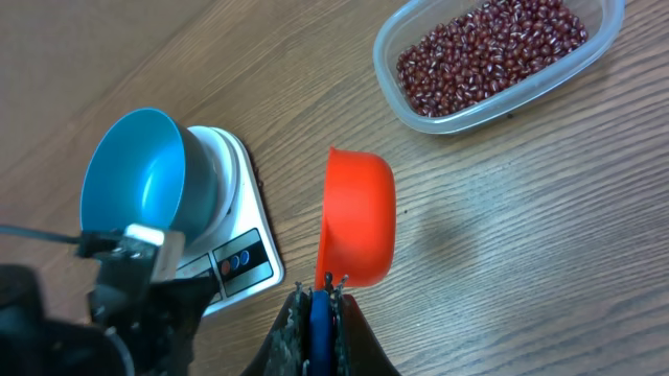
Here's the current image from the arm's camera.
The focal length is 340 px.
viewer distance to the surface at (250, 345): 36 cm
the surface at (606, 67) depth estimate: 27 cm
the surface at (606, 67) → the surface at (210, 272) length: 42 cm
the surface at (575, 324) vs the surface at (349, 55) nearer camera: the surface at (575, 324)
